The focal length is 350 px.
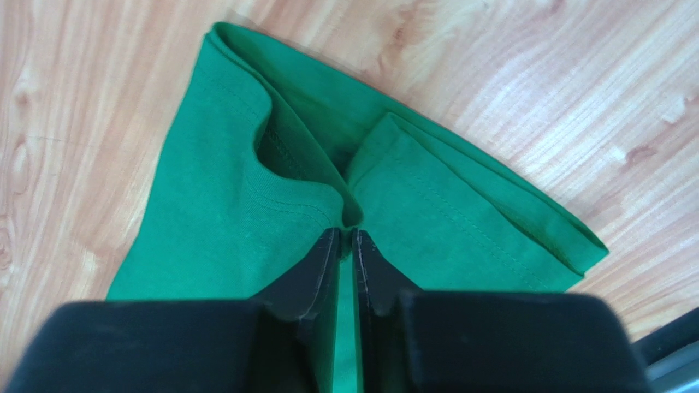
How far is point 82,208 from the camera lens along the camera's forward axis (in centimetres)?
24.1

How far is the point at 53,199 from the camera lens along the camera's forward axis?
243mm

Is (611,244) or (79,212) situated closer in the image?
(611,244)

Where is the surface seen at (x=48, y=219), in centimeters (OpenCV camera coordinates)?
(-21.5, 1.7, 25.2)

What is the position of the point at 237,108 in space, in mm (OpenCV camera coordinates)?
(-56, -45, 183)

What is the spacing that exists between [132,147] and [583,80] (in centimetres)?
24.1

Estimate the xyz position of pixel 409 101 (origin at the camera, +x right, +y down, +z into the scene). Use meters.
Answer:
(0.031, -0.045, 0.169)

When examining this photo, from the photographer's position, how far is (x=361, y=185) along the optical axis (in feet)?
0.611

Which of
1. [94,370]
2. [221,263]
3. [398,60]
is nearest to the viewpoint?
[94,370]

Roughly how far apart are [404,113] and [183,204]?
0.472 feet

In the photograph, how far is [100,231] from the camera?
246 mm

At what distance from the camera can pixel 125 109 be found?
0.203 m

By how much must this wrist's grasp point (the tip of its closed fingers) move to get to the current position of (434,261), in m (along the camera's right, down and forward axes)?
(0.051, 0.020, 0.047)

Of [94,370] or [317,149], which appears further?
[317,149]

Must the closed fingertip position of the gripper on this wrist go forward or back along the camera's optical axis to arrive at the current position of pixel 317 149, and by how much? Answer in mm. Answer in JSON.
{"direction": "forward", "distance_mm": 31}

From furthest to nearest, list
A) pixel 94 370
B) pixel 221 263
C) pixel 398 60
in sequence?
pixel 221 263 > pixel 398 60 > pixel 94 370

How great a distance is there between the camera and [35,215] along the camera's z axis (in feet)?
0.830

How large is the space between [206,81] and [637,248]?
0.234 m

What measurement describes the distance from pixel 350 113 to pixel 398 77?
0.092 feet

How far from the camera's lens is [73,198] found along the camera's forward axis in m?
0.239

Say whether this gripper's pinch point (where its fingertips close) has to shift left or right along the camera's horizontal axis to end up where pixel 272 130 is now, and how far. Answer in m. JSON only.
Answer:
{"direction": "left", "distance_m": 0.037}

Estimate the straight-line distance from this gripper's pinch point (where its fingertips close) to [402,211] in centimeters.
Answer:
5.1

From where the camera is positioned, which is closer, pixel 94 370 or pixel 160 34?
pixel 94 370

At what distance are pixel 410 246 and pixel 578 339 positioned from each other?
16.6 cm

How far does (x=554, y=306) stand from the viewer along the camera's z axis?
1.31 inches

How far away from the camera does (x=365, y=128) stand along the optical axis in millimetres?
175

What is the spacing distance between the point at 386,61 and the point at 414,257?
0.105m
